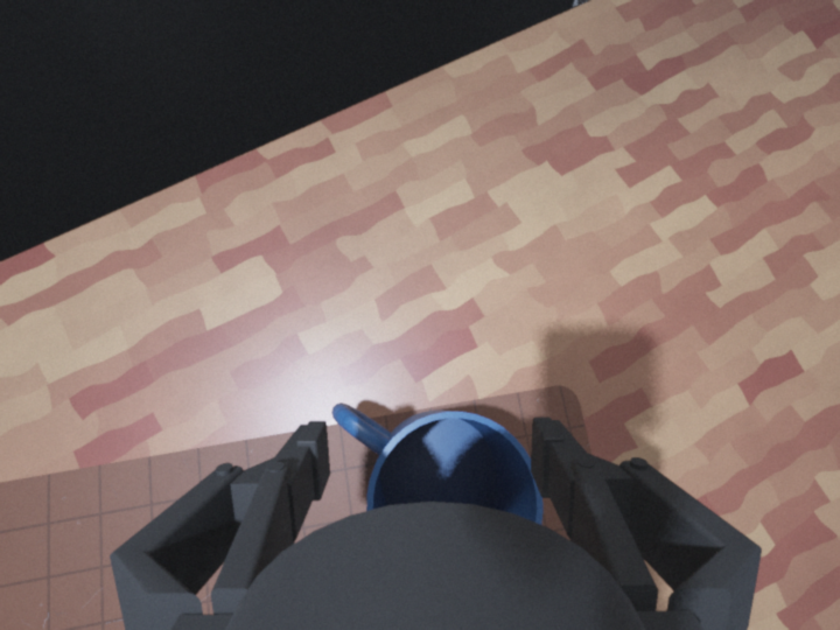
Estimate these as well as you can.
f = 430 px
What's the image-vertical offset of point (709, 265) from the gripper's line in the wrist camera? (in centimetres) Up by 4.6cm
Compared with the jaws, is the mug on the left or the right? Right
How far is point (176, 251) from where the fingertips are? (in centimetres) 26.0cm
